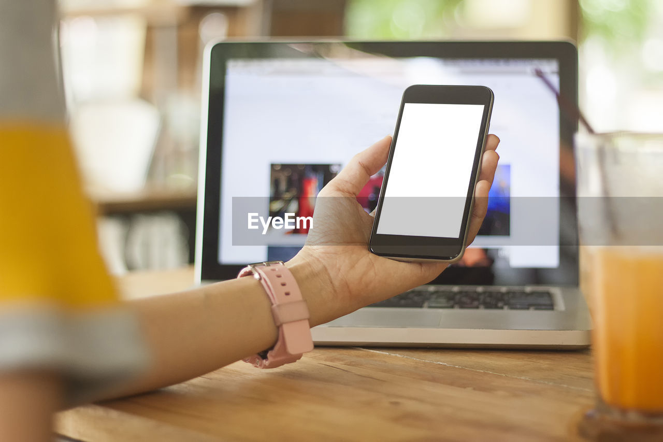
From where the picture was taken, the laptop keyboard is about 77.6 cm away.
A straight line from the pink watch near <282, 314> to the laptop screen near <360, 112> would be 25.3 cm long.
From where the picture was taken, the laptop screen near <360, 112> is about 83.5 cm away.
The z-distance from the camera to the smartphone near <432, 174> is 70.0 cm.
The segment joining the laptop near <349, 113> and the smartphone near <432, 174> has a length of 15.9 cm.
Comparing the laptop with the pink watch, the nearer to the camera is the pink watch.
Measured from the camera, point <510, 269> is 81.7 cm away.
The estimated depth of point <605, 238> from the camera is 54.6 cm.
